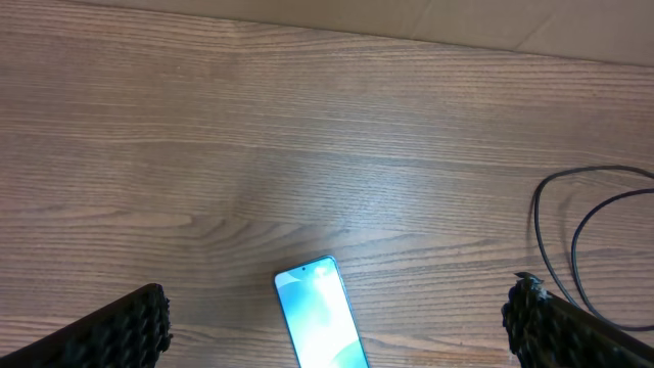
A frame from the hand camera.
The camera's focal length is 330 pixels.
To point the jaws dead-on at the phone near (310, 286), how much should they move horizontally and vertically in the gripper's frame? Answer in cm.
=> left by 2.1, down by 20.3
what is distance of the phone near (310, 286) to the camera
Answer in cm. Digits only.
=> 38.5
